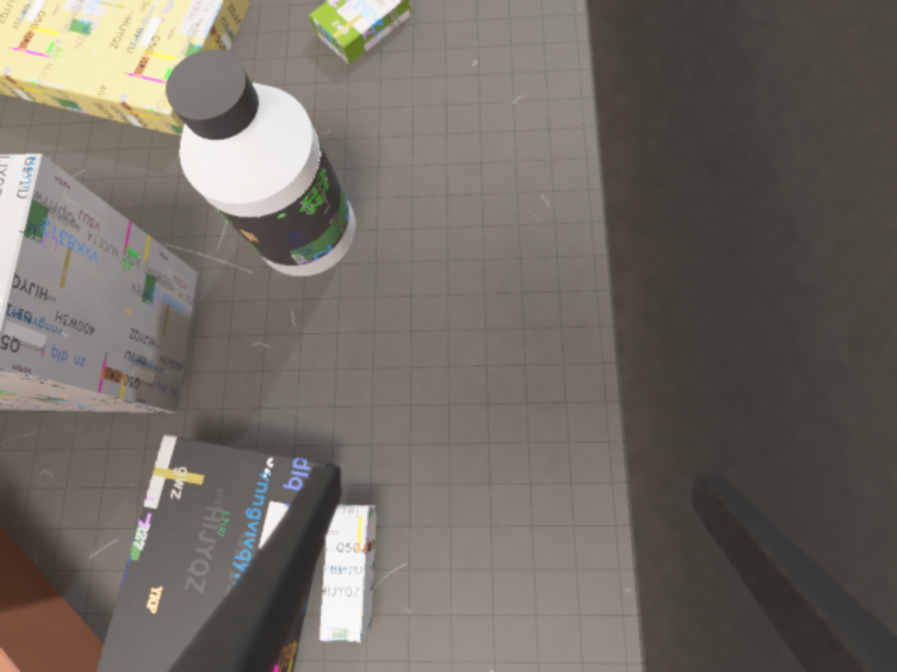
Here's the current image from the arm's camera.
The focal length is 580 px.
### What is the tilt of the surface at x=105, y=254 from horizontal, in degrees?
90

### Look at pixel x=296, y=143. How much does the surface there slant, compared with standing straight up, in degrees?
33

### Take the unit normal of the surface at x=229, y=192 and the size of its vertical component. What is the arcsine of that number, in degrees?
33

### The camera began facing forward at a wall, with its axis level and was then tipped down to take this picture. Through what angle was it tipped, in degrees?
75

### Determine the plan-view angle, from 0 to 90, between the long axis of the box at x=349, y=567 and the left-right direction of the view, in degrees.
89

